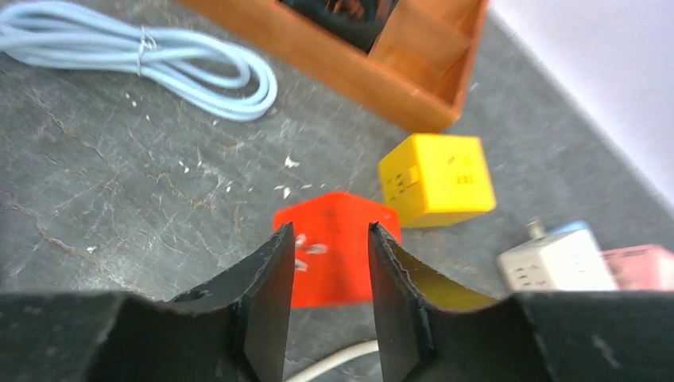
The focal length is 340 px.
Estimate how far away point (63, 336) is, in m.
0.032
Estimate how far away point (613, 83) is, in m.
0.416
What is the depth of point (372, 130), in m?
0.307
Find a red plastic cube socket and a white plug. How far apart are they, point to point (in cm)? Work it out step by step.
Red plastic cube socket: pixel (331, 219), depth ≈ 19.6 cm
White plug: pixel (555, 263), depth ≈ 26.2 cm
Offset across the image ≈ 17.6 cm
Depth offset = 26.2 - 19.6 = 6.6 cm
Total distance = √(offset across the image² + depth offset²) = √(17.6² + 6.6²) = 18.8 cm
